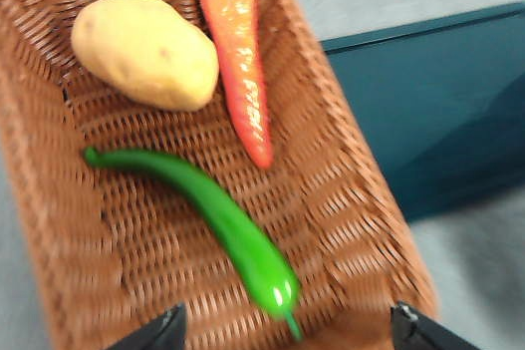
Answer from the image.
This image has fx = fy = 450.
**closest to fingertips? the pepper / the potato
Reply in plain English.**
It would be the pepper.

**closest to fingertips? the wicker basket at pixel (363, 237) / the carrot
Reply in plain English.**
It would be the wicker basket.

